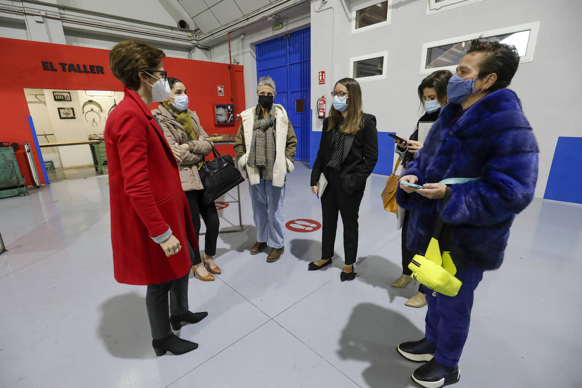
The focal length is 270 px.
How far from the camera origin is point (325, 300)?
211 centimetres

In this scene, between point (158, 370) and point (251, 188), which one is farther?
point (251, 188)

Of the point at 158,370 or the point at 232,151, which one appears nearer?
the point at 158,370

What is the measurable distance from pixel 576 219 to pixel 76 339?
549 cm

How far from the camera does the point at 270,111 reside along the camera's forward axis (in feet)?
8.16

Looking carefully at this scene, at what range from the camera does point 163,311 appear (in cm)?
150

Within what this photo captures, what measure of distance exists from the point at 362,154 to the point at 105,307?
2.33m

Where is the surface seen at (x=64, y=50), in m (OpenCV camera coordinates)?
(-5.11, -3.23, 5.92)

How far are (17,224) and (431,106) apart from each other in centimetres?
524

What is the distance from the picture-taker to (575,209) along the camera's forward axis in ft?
13.0

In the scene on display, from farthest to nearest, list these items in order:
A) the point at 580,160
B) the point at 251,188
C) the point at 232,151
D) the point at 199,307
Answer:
the point at 232,151
the point at 580,160
the point at 251,188
the point at 199,307

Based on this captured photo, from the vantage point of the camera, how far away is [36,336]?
1.76 m

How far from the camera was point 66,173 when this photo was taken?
25.4 ft

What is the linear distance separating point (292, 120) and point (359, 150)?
6.53 metres

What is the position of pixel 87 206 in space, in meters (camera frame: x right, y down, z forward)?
(-3.48, 0.21, 4.51)

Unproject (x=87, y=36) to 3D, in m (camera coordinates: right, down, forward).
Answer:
(-5.96, -4.61, 7.71)

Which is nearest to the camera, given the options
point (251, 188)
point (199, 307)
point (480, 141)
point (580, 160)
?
point (480, 141)

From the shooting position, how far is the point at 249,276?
7.98ft

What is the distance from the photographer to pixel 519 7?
409 centimetres

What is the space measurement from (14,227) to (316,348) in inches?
175

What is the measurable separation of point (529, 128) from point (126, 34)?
1023 centimetres

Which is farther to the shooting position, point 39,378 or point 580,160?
point 580,160

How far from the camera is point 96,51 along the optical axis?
640 cm
